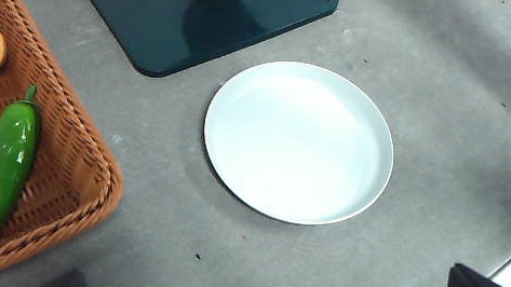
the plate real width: 18.5 cm
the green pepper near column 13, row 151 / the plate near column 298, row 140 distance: 25.1 cm
